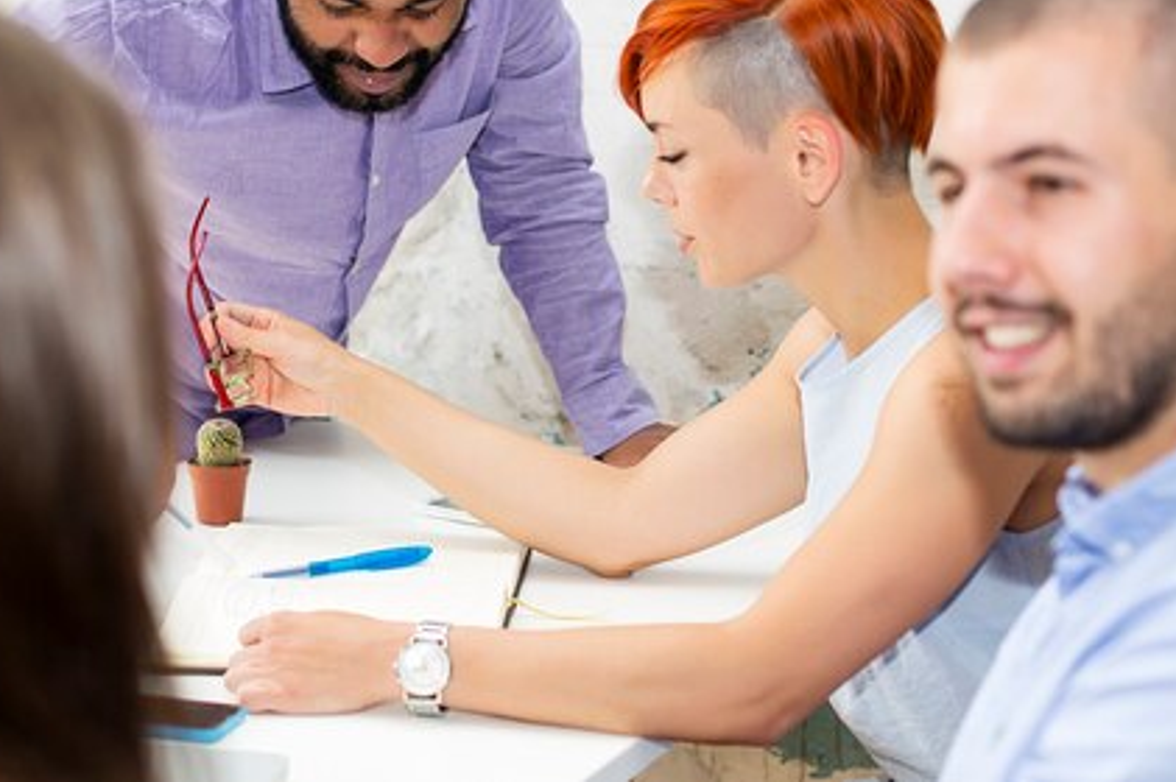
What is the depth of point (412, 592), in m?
1.957
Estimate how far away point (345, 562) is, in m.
2.004
